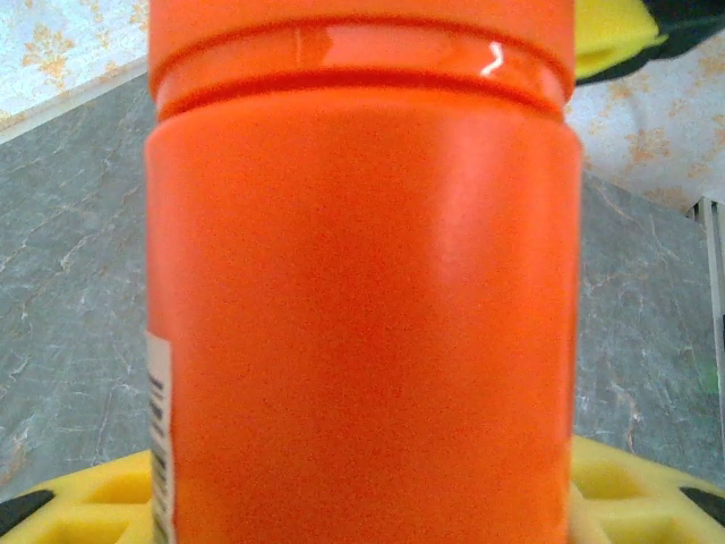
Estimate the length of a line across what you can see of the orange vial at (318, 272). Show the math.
Actual span ≈ 5.4 cm
Edge pixels: (147, 272), (577, 272)
Span in pixels = 577 − 147 = 430 px
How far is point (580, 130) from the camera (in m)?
0.627
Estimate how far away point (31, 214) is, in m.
0.381
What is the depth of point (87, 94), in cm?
50.0
